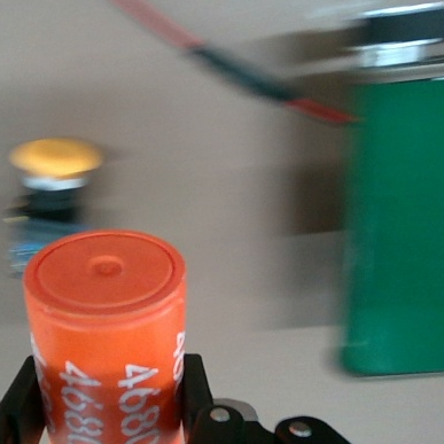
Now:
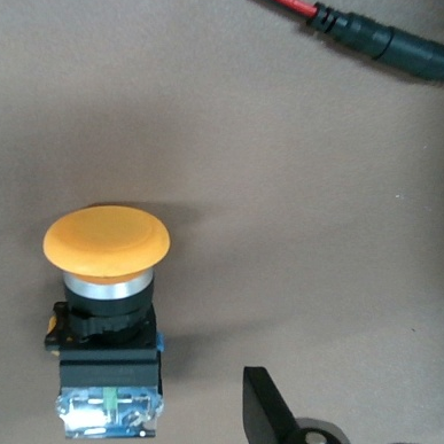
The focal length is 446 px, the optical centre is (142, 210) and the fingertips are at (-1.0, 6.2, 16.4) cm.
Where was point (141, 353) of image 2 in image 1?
[67, 227]
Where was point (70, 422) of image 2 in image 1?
[15, 262]
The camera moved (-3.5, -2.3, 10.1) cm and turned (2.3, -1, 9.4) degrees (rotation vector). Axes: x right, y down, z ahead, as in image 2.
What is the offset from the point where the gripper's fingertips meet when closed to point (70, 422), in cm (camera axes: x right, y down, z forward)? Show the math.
In image 1: (15, 262)
Lens distortion: small
Corrected for the turn = (15, 262) rotated by (-2.3, 1, -9.4) degrees = (34, 299)
Shift in y = 299 - 422 = -123 px
Pixels from centre = 299 - 210 = 89 px
Depth = (focal length * move down - pixels from centre * move ahead) / shift = (446 * (-2.3) - 89 * 10.1) / (-123) = (-1025.8 - 898.9) / (-123) = -1924.7 / (-123) = 15.6 cm
Right of the camera = (x - centre x) * depth / focal length = (70 - 142) * 15.6 / 446 = -2.5 cm
Down from the camera = (y - centre y) * depth / focal length = (422 - 210) * 15.6 / 446 = 7.4 cm
From the fingertips = (right, down, depth) - fingertips = (-2.5, 7.4, 15.6) - (-1.0, 6.2, 16.4) = (-1.5, 1.2, -0.8) cm
Between the fingers? maybe
